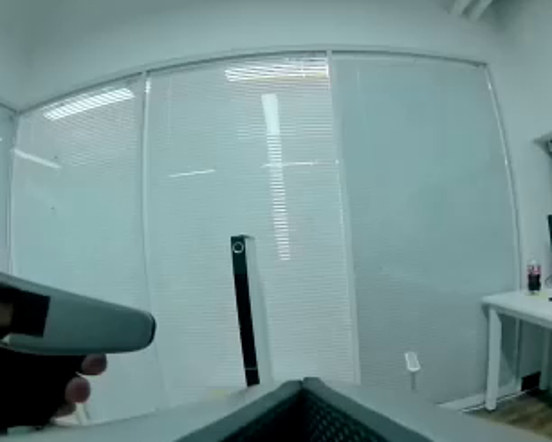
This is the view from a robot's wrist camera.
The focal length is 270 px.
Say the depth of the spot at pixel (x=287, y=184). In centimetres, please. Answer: The depth is 153.1 cm.
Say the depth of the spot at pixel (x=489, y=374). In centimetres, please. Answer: The depth is 123.3 cm.
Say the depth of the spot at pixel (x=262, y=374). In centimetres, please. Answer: The depth is 113.9 cm.
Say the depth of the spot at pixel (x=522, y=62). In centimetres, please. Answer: The depth is 143.4 cm.
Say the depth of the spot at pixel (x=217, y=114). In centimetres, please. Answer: The depth is 159.0 cm.
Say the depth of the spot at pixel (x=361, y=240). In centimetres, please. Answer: The depth is 148.0 cm.
